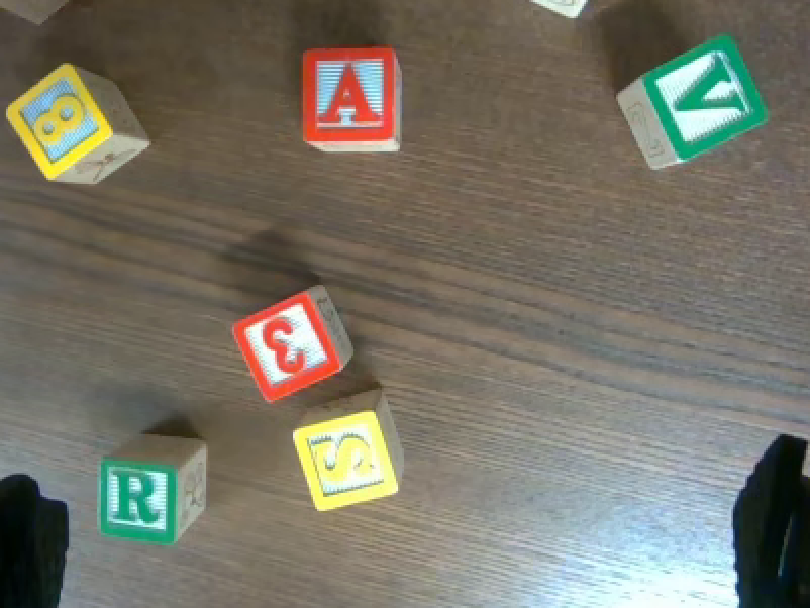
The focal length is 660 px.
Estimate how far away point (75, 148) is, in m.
0.23
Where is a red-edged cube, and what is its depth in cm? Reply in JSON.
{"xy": [293, 340], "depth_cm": 22.6}
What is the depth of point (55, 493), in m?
0.28
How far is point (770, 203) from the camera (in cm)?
23.1
